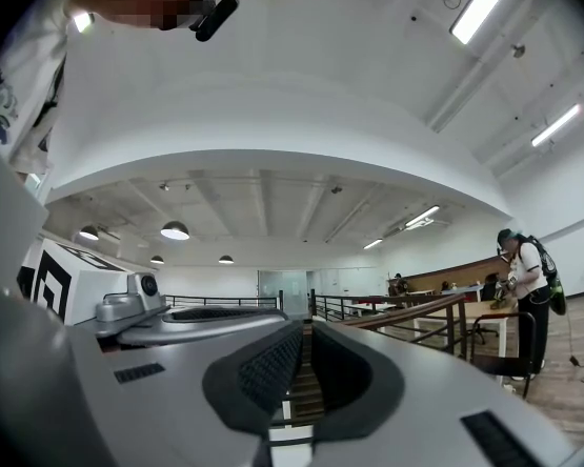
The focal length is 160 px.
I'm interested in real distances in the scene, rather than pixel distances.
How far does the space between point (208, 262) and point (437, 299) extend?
23.636 ft

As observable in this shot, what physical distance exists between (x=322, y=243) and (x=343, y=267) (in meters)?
1.400

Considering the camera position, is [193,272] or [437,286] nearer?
[437,286]

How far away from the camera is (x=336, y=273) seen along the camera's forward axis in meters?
6.463

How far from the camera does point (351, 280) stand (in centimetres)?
628.2

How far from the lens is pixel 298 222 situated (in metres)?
5.690

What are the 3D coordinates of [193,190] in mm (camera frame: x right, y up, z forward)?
(-2506, 1094, 3690)

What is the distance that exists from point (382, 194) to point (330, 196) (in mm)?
1331

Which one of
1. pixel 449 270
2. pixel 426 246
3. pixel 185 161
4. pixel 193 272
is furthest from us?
pixel 193 272

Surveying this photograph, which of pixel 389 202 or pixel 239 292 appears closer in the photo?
pixel 389 202

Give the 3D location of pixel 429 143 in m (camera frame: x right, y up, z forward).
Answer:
(1.837, 1.274, 1.567)

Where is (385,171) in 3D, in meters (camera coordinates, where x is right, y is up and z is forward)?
(0.828, 0.567, 1.247)

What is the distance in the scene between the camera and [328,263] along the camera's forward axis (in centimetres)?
660.6

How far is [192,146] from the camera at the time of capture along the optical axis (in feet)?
3.532

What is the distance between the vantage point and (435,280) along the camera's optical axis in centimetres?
397.0

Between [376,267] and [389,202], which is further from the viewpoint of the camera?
[376,267]

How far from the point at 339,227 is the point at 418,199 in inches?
105.22

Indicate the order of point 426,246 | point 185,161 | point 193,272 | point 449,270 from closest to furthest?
1. point 185,161
2. point 449,270
3. point 426,246
4. point 193,272

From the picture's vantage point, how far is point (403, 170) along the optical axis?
1225 mm

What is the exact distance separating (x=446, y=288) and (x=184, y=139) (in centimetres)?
653.1

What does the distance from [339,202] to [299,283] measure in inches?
155.64

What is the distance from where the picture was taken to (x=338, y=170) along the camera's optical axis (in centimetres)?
129.8

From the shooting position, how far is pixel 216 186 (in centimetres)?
374.3
